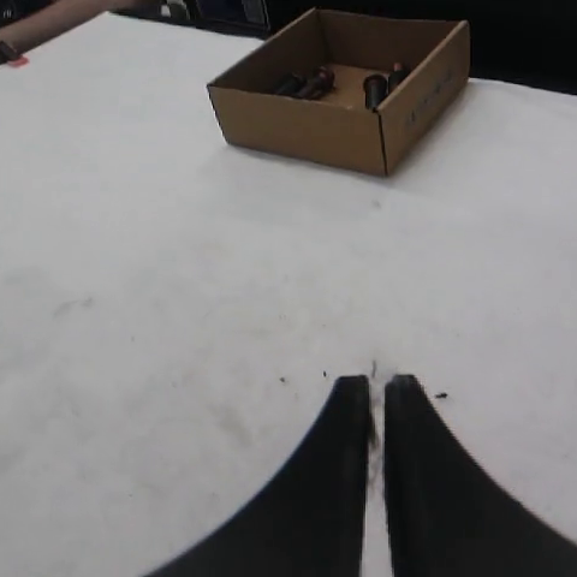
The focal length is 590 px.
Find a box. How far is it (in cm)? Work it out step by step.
Position in the image: (303, 126)
Edge pixels: (213, 81), (454, 101)
Span in pixels = sqrt((454 - 213)^2 + (101 - 81)^2) = 242 px
True span ≈ 18.3 cm
Depth = focal length * true span / span in pixels = 590 * 18.3 / 242 = 44.6 cm
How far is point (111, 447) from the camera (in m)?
0.276
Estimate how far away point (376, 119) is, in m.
0.374
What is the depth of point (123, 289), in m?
0.352
